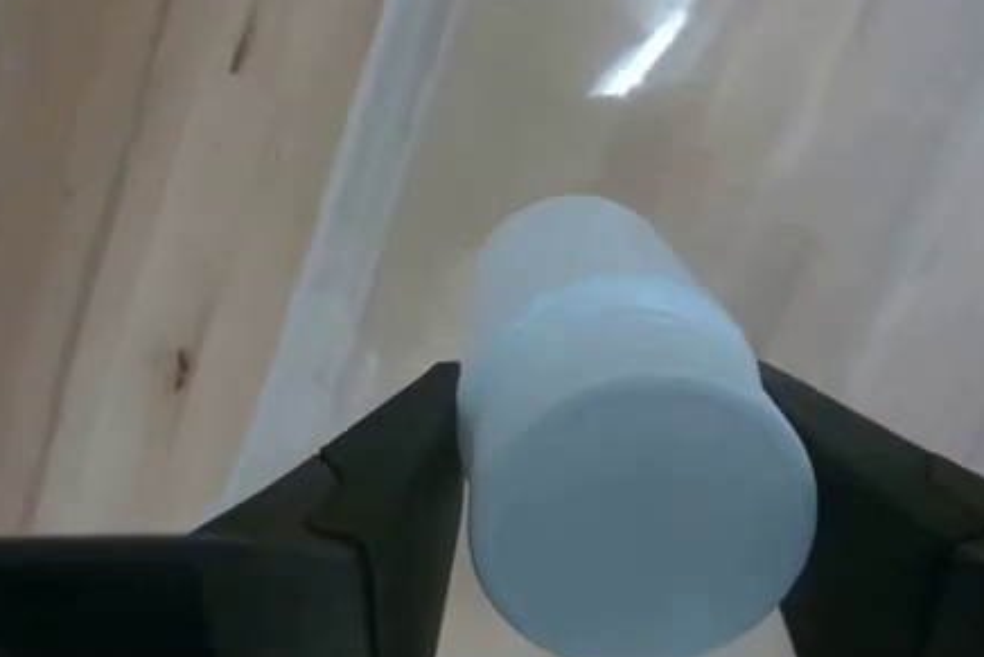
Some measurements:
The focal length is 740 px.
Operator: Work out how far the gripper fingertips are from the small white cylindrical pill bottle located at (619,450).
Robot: Around 3.7 cm.
